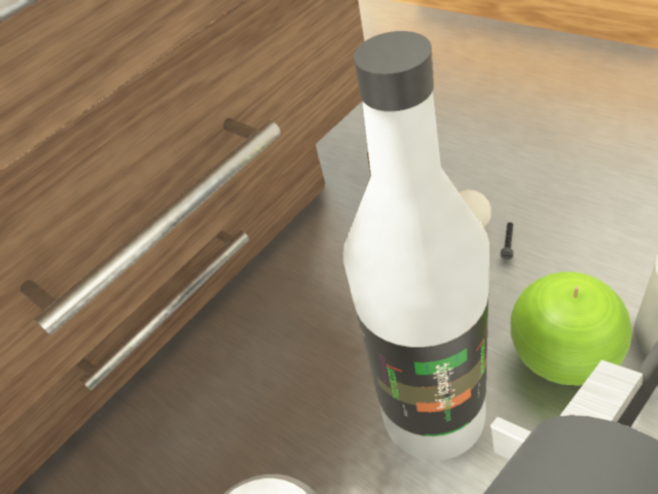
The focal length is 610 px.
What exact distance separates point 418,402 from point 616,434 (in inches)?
7.36

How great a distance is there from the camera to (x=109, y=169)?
32.0 centimetres

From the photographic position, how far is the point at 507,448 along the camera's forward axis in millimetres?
238

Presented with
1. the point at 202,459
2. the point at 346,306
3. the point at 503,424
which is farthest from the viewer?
the point at 346,306

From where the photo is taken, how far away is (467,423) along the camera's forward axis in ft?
1.310

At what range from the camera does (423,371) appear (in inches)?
13.29

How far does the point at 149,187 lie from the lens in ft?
1.132

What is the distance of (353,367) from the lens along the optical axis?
1.610 ft

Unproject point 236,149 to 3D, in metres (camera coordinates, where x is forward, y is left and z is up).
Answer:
(0.345, 0.052, 0.055)

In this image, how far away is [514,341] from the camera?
43.7cm

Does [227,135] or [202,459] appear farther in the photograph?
[202,459]

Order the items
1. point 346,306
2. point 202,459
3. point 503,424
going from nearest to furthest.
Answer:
point 503,424
point 202,459
point 346,306

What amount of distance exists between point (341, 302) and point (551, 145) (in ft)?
0.910

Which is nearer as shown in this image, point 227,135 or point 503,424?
point 503,424

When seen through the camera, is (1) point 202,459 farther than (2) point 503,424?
Yes

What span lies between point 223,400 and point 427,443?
0.173 metres

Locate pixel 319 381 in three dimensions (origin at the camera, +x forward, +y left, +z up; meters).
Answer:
(0.488, 0.008, -0.108)

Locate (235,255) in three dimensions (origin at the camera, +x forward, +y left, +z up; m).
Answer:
(0.557, 0.085, -0.008)

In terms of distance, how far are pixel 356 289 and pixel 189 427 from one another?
9.56 inches

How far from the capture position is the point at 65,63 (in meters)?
0.251

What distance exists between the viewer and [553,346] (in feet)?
1.329

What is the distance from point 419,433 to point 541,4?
579 mm

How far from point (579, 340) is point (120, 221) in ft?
0.974
